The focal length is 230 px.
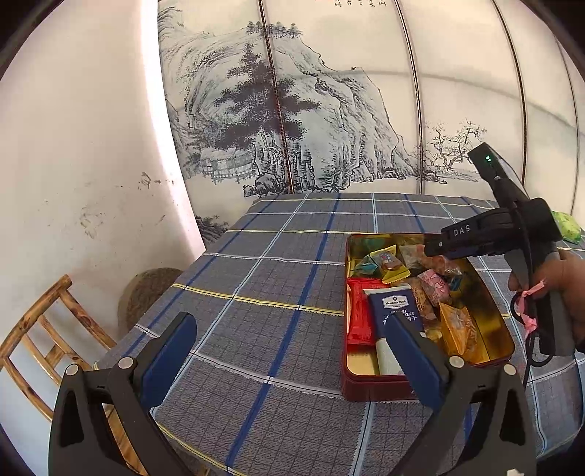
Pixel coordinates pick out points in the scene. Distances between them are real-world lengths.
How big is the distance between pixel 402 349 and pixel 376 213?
1.599 ft

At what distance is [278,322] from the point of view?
27.5 centimetres

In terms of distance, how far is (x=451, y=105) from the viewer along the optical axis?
1.701 ft

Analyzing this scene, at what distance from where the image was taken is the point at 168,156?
2.810 ft

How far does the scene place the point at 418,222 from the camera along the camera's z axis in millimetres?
457

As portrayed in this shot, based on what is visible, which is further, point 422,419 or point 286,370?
point 286,370

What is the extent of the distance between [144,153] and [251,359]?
0.957 metres

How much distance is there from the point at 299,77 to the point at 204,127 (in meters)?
0.420

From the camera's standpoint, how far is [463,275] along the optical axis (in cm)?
24.2

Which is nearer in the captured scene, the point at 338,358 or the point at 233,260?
the point at 338,358

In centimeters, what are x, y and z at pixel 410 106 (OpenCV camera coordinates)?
(41.1, -49.2, 58.0)

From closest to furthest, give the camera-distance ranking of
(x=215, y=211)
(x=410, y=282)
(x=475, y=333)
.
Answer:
(x=475, y=333), (x=410, y=282), (x=215, y=211)

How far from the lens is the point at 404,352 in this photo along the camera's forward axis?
8.4cm

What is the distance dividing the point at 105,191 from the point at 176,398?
0.806 metres

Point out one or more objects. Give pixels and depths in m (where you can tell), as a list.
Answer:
- green packet (566, 227)
- wooden chair (40, 347)
- woven stool (150, 289): 0.749 m

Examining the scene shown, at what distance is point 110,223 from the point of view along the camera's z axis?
64.4cm

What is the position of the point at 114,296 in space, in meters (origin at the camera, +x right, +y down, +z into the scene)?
(-0.678, 0.182, 0.658)

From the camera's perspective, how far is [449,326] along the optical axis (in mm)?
174
